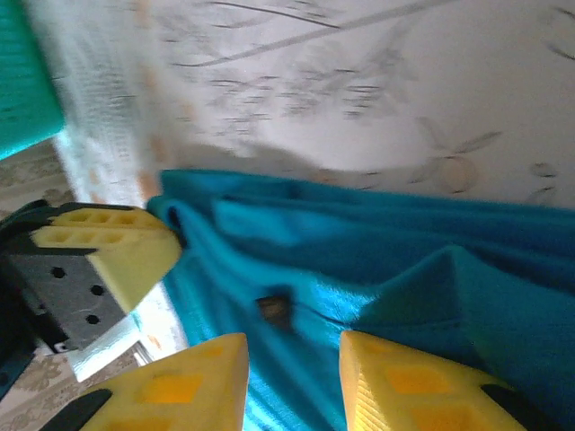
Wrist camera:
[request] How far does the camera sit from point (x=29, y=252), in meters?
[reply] around 0.148 meters
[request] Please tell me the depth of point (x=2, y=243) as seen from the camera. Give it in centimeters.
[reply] around 16.0 centimeters
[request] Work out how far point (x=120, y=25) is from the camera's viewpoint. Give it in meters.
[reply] around 0.195 meters
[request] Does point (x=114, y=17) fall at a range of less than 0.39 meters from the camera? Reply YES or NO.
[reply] YES
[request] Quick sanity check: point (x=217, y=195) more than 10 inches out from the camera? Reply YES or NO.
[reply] NO
